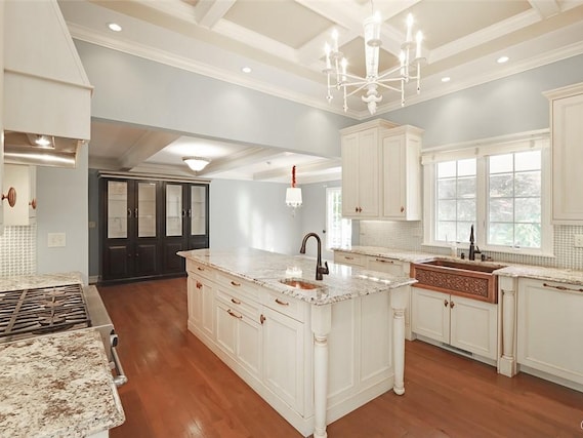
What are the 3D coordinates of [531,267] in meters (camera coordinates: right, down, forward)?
(2.16, 0.43, 2.83)

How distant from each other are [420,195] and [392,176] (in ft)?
1.38

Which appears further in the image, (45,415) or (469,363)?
(469,363)

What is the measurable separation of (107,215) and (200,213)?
5.95 ft

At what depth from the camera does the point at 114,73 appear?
2.61m

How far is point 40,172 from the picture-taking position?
2494mm

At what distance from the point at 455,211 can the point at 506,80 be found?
1392 mm

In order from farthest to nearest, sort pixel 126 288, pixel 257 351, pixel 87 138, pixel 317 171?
pixel 317 171
pixel 126 288
pixel 257 351
pixel 87 138

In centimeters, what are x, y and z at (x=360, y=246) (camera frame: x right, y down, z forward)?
(96, 39, 443)

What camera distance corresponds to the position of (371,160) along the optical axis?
3.89 m

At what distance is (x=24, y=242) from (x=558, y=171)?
421 centimetres

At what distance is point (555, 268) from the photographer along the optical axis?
2.79 m

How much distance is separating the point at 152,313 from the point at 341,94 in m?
3.83

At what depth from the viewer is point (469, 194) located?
347cm

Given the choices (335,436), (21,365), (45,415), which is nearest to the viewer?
(45,415)

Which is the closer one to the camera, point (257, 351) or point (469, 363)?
point (257, 351)

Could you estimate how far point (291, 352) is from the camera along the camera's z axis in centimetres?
204

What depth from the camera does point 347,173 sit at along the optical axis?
4.17 metres

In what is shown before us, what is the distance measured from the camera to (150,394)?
2.46m

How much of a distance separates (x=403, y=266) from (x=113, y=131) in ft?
14.4

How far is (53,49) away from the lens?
1.35m

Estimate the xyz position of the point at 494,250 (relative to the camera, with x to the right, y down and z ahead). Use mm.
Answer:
(2077, 325, 3222)
